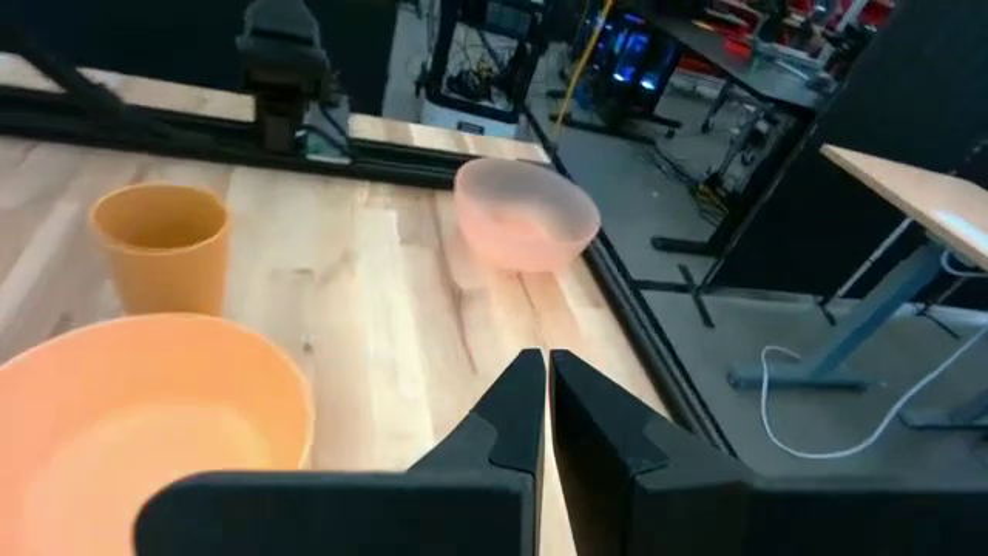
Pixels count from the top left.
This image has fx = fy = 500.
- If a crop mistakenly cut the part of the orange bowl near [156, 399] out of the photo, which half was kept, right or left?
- Right.
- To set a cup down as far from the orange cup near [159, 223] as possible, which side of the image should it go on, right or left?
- Right.
